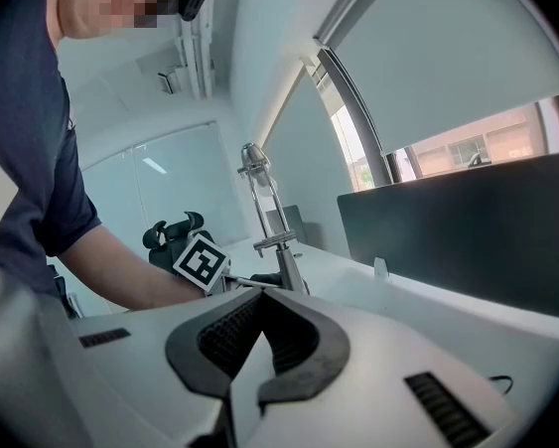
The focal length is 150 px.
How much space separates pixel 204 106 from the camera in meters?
1.588

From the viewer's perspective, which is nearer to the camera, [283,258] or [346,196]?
[283,258]

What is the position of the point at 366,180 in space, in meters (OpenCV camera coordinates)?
(0.421, -0.205, 0.653)

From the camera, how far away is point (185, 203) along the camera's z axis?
1603mm

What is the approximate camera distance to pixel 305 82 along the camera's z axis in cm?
62.8

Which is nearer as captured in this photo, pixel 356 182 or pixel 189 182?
pixel 356 182

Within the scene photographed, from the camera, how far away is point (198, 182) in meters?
1.640

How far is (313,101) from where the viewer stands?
647mm

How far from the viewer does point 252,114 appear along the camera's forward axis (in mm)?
1152

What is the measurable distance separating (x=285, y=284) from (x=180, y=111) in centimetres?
248.1

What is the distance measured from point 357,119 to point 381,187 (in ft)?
1.545

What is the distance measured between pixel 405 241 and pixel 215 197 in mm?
1811

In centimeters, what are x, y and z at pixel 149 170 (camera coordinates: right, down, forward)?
(-164.1, -67.3, 143.8)

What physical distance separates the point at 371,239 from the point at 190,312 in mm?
459

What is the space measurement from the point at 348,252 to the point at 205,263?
2.460 ft

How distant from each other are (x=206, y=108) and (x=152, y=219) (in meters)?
1.650

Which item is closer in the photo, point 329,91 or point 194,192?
point 329,91

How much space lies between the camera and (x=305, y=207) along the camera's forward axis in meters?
1.100

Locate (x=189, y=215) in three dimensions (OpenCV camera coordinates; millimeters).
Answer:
(-804, -75, 1198)

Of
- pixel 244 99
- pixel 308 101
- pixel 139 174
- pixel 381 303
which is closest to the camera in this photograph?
pixel 381 303

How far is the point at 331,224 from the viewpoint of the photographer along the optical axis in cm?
86.7

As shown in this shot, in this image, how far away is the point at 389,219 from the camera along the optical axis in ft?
1.068

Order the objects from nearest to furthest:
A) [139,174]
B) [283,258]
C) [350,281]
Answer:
[283,258] → [350,281] → [139,174]
